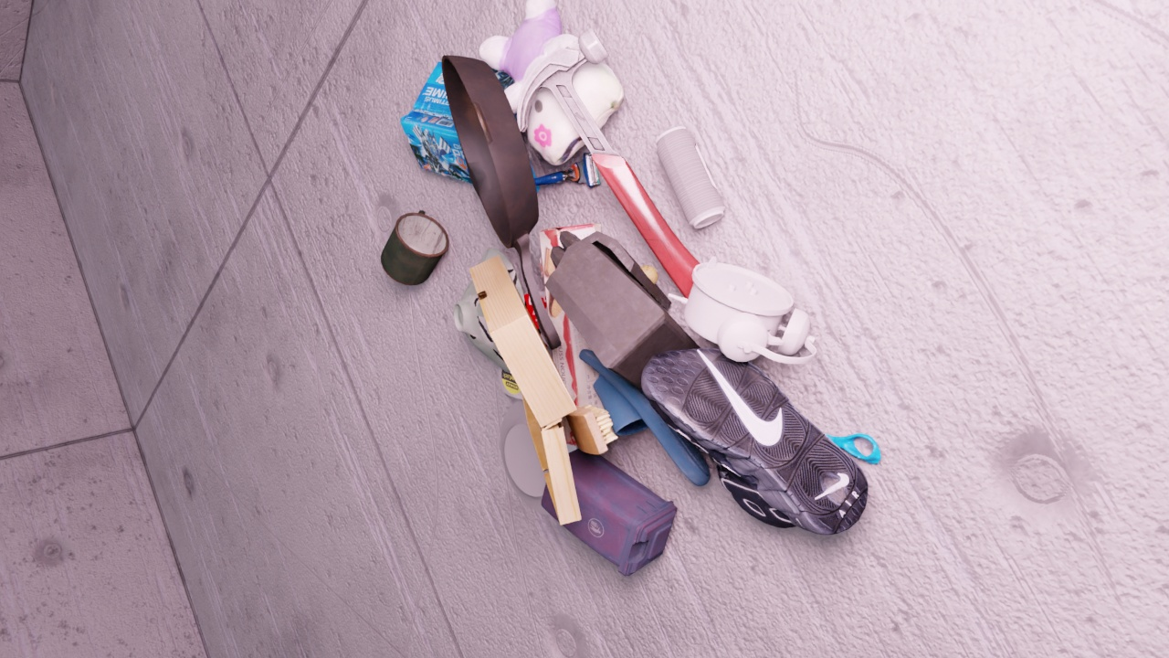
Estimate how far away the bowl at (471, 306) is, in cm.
116.6
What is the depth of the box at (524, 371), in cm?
99.6
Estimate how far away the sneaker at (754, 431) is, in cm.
87.5
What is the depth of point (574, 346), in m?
1.037
